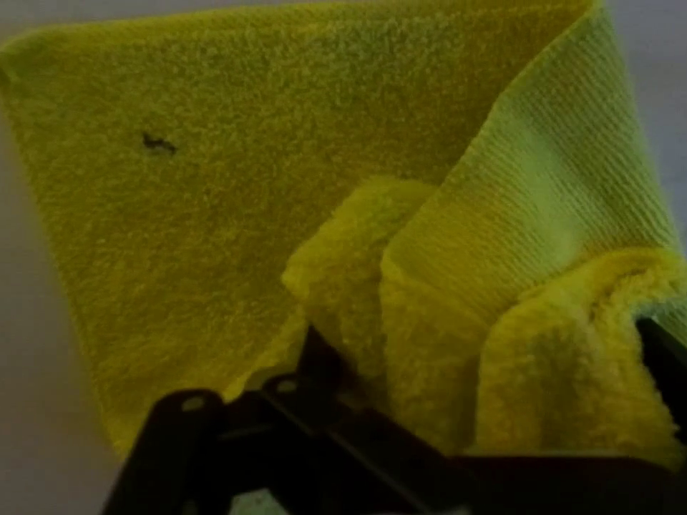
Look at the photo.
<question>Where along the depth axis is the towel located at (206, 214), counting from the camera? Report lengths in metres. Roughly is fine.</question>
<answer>0.16 m.</answer>
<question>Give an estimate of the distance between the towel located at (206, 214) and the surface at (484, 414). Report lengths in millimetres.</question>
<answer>98 mm.</answer>
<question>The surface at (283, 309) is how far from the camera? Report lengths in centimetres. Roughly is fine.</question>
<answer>16 cm.</answer>
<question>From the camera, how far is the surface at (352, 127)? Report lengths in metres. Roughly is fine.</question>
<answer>0.15 m.</answer>
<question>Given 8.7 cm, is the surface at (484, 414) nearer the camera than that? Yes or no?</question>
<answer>No.</answer>
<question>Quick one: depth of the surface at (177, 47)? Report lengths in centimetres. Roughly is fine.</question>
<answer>15 cm.</answer>
